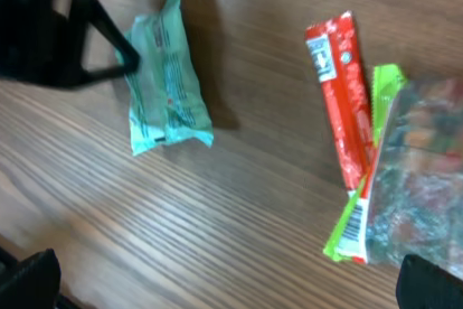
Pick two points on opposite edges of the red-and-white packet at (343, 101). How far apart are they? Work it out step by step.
True size ≈ 2.9 cm
Endpoints: (327, 106), (367, 96)
Size in pixels = √((367 - 327)² + (106 - 96)²) = 41 px
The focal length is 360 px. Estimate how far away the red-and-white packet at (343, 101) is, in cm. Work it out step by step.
Depth = focal length · true size / size in pixels = 360 · 2.9 / 41 = 25.5 cm
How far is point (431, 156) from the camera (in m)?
0.202
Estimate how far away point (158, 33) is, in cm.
30.8
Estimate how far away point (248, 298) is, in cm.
32.8
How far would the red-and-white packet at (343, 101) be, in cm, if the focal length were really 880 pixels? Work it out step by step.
Depth = focal length · true size / size in pixels = 880 · 2.9 / 41 = 62.2 cm
